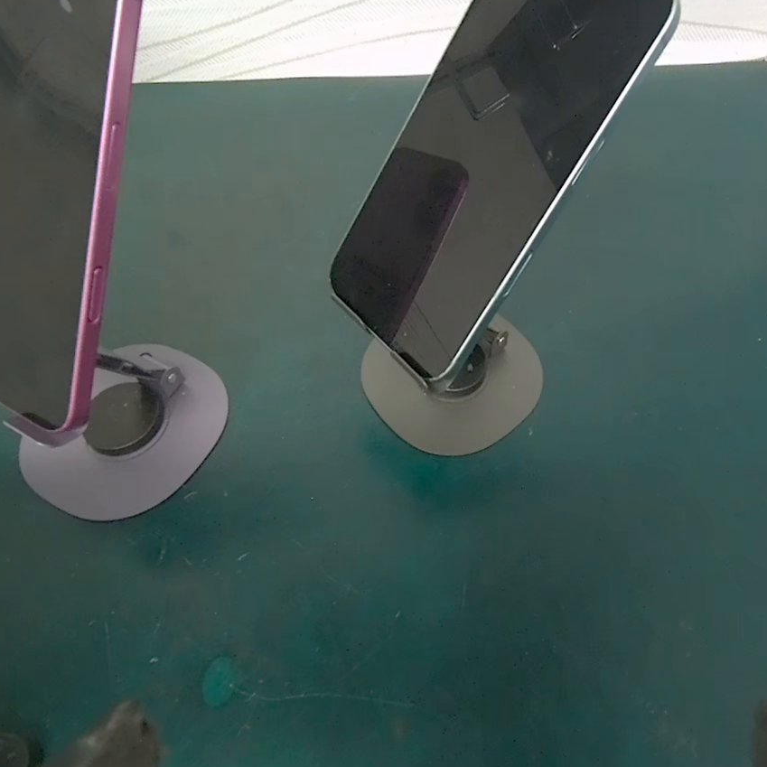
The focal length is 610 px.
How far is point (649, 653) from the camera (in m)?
0.224
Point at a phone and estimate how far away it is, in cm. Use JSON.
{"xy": [561, 35], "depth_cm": 20.3}
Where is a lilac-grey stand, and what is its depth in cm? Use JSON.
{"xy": [103, 472], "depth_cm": 25.8}
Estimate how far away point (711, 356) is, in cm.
30.5
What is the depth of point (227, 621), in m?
0.227
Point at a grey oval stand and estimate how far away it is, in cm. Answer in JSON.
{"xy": [453, 423], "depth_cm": 27.7}
